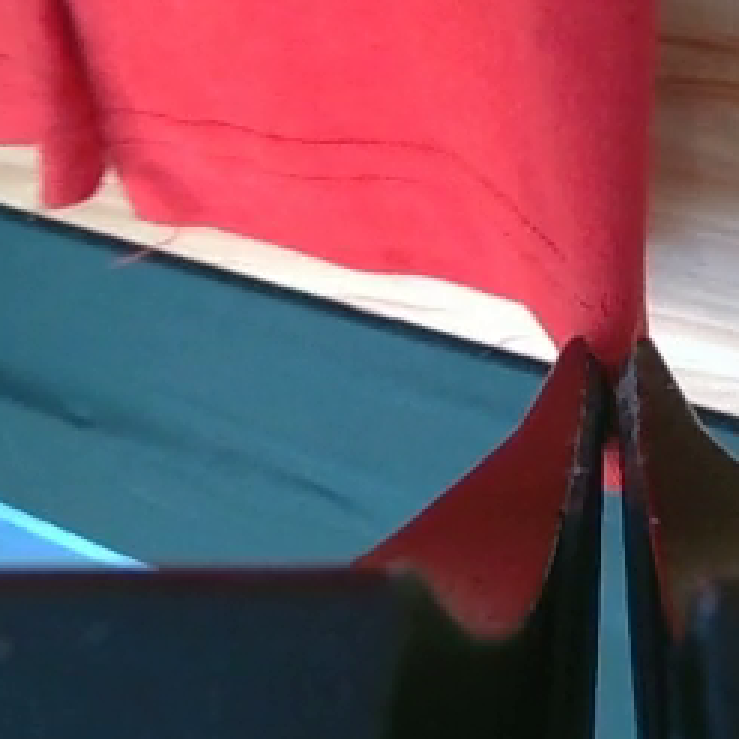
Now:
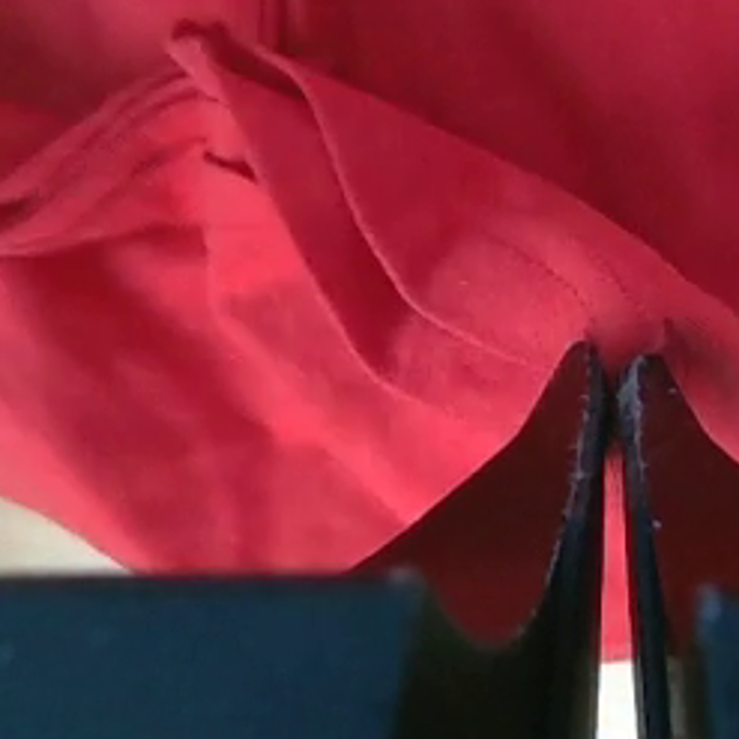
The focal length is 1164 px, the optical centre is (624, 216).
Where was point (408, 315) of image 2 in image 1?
out of view
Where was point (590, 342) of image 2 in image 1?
moved
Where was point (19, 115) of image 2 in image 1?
out of view
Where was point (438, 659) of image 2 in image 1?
on the gripper
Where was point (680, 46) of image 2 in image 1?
out of view
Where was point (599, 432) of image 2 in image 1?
on the gripper
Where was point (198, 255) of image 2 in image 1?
out of view
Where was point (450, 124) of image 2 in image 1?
out of view
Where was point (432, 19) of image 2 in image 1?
out of view
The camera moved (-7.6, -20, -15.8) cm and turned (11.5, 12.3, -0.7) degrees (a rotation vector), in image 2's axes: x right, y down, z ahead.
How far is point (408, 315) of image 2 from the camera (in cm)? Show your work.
In image 1: out of view, so can't triangulate
Depth: about 18.0 cm
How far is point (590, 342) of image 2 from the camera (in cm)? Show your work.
In image 1: it moved, so can't triangulate
Depth: about 14.9 cm
